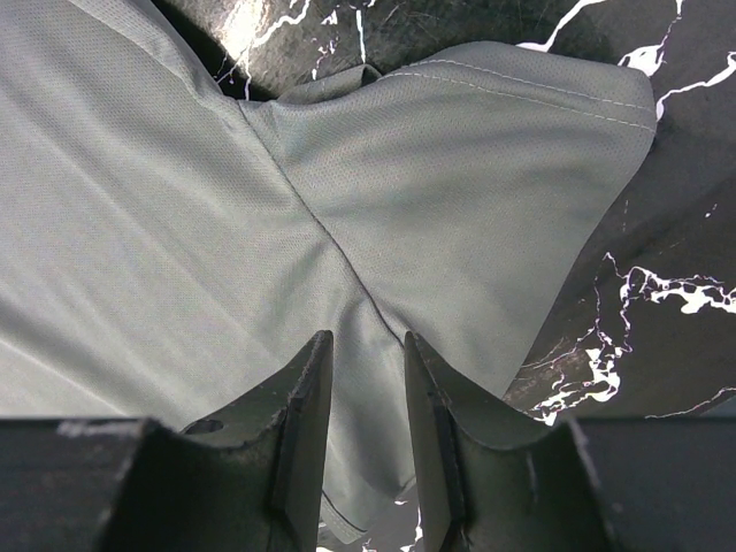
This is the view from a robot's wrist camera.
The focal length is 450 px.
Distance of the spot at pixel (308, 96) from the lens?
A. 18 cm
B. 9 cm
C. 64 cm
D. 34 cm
A
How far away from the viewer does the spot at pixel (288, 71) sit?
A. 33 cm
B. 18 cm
B
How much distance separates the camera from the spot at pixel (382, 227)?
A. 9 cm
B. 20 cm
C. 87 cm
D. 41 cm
B
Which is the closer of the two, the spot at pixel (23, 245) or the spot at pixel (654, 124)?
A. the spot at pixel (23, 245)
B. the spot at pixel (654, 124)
B
